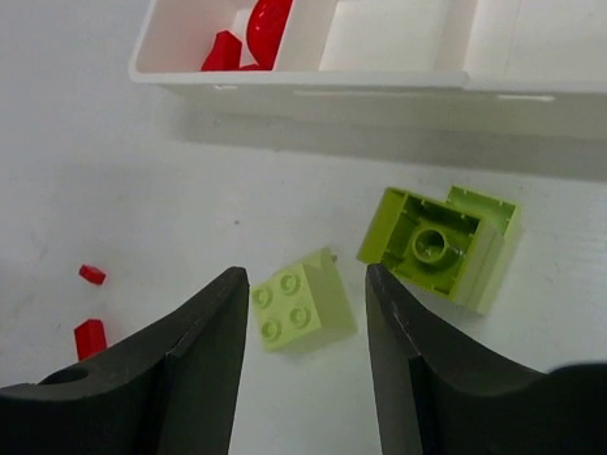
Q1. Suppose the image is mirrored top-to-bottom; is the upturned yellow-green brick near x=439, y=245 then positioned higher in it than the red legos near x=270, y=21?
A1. Yes.

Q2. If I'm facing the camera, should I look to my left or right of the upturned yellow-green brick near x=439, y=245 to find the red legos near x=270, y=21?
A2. Right.

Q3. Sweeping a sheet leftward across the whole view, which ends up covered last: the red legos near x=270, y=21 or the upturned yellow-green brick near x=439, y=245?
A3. The red legos.

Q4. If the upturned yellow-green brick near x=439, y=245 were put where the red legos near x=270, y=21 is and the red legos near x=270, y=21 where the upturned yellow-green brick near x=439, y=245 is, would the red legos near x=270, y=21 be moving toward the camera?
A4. Yes.

